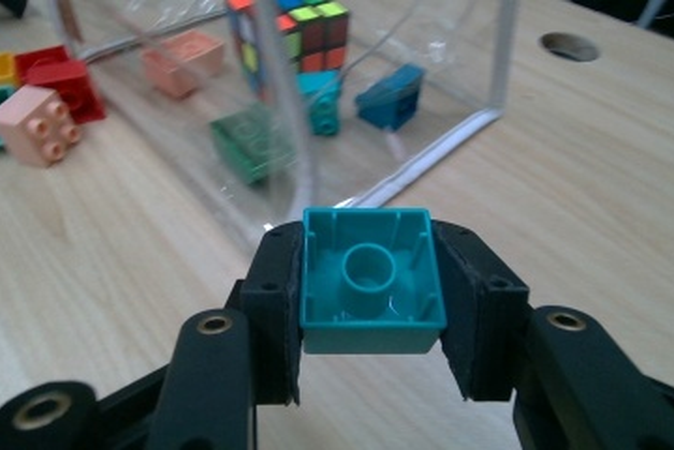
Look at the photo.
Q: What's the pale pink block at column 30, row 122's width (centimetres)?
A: 3.9 cm
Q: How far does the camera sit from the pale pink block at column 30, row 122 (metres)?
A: 0.215 m
